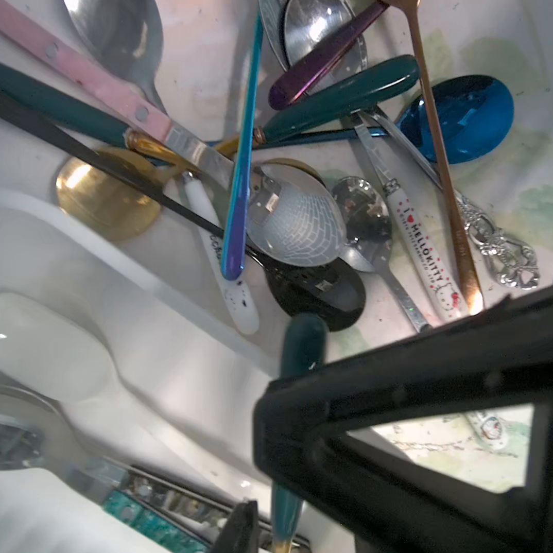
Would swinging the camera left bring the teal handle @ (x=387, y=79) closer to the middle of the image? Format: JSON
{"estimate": "no"}
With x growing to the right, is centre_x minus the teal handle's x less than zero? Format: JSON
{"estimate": "yes"}
